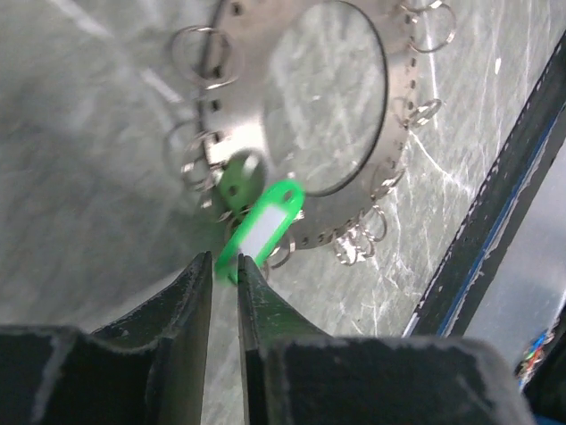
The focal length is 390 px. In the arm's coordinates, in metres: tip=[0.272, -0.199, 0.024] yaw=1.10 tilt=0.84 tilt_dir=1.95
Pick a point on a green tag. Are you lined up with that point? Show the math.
Green tag: pixel (269, 219)
Going straight down, the gripper lands at: (221, 259)
Offset right in the image: about 0.014 m
Offset up in the image: about 0.017 m
Image right, in the arm's axes = (cos(yaw), sin(yaw)) = (cos(1.10), sin(1.10)) = (0.454, 0.891)
Image up, in the arm's axes = (-sin(yaw), cos(yaw)) = (-0.891, 0.454)
Move = offset right * image right + offset up * image up = 0.014 * (0.454, 0.891) + 0.017 * (-0.891, 0.454) = (-0.009, 0.020) m
New position = tip + move = (0.272, -0.199) + (-0.009, 0.020) = (0.263, -0.179) m
Distance to move = sqrt((-0.009)^2 + 0.020^2) = 0.022 m
Lined up (within 0.02 m)? 0.022 >= 0.02, so no
